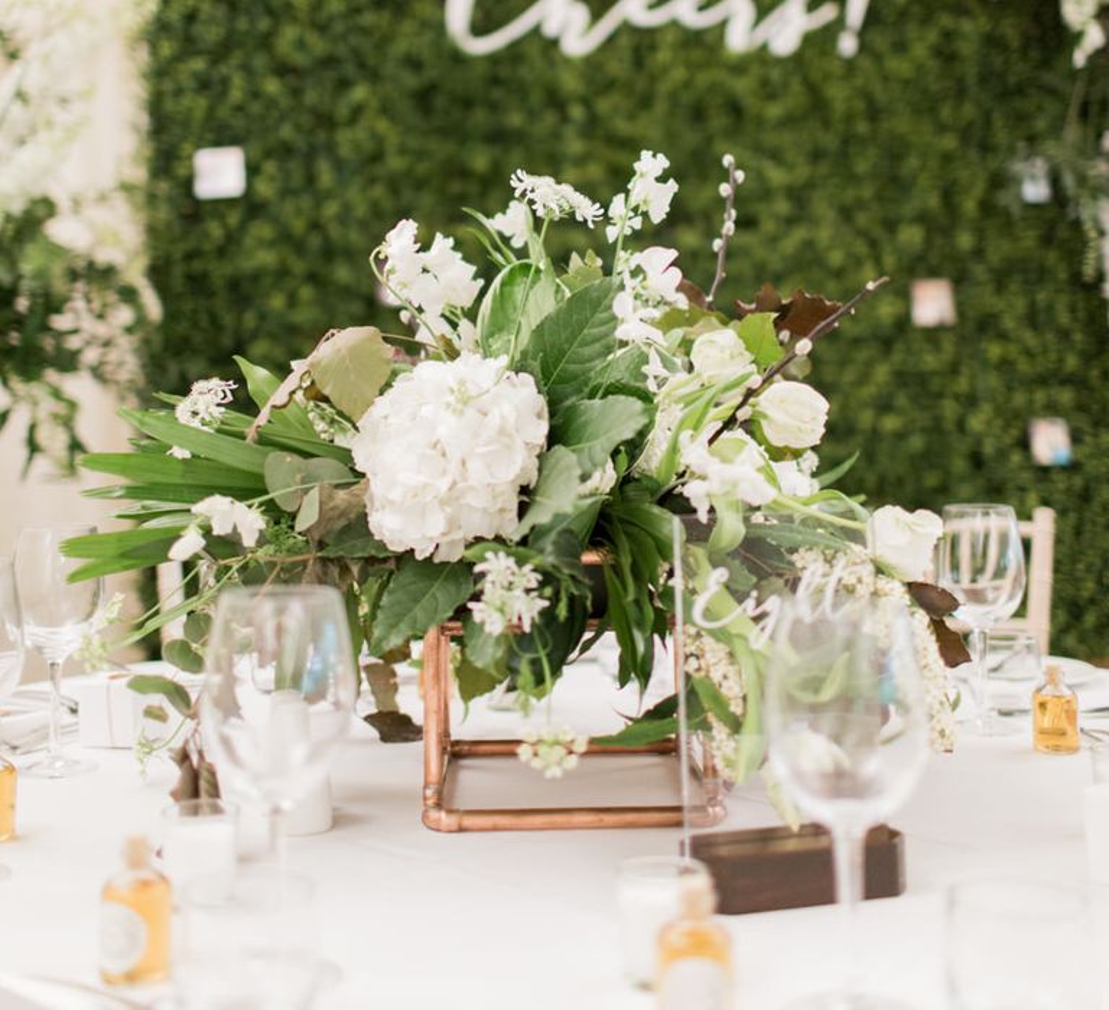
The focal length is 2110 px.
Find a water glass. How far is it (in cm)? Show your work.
Position in the image: (1020, 947)
Edge pixels: (947, 931), (1096, 963)
Span in pixels = sqrt((1096 - 947)^2 + (963 - 931)^2) = 152 px
Physical span: about 7.4 cm
Depth = focal length * physical span / span in pixels = 2110 * 7.4 / 152 = 102.7 cm
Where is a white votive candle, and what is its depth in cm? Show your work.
Position in the image: (650, 908)
Edge pixels: (628, 980), (664, 856)
Span in pixels = sqrt((664 - 628)^2 + (980 - 856)^2) = 129 px
Physical span: about 7.0 cm
Depth = focal length * physical span / span in pixels = 2110 * 7.0 / 129 = 114.5 cm
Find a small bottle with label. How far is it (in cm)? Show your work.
Position in the image: (135, 921)
Edge pixels: (132, 984), (139, 836)
Span in pixels = sqrt((139 - 132)^2 + (984 - 836)^2) = 148 px
Physical span: about 8.1 cm
Depth = focal length * physical span / span in pixels = 2110 * 8.1 / 148 = 115.5 cm
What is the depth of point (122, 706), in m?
1.705
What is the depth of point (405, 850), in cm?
139.4
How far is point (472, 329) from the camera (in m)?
1.578
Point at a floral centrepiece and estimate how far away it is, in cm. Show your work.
Position in the image: (530, 469)
Edge pixels: (90, 462), (934, 520)
Span in pixels = sqrt((934 - 90)^2 + (520 - 462)^2) = 846 px
Physical span: about 58.6 cm
Depth = focal length * physical span / span in pixels = 2110 * 58.6 / 846 = 146.2 cm
